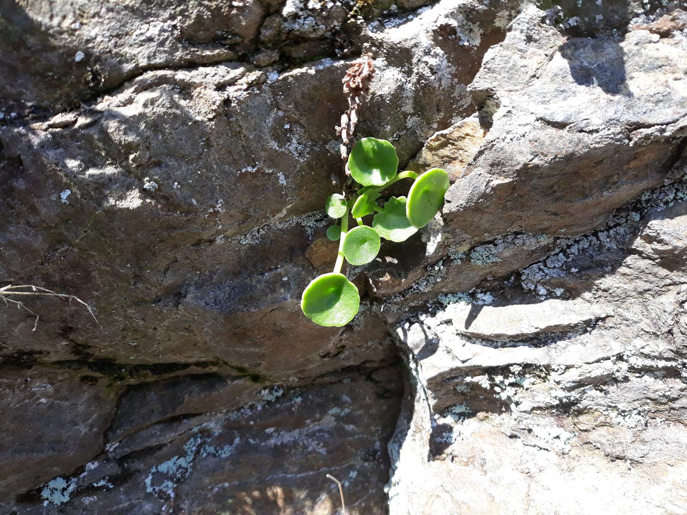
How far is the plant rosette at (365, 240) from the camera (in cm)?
25.6
